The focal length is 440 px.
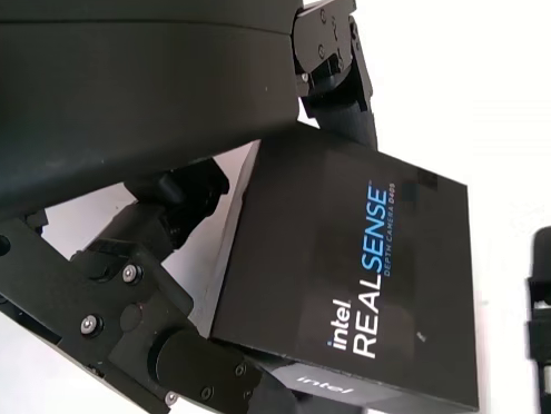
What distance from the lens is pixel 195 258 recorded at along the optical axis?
222 mm

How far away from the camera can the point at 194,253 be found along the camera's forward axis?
0.223 m

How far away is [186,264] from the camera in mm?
220

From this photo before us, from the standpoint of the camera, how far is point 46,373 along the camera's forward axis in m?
0.184
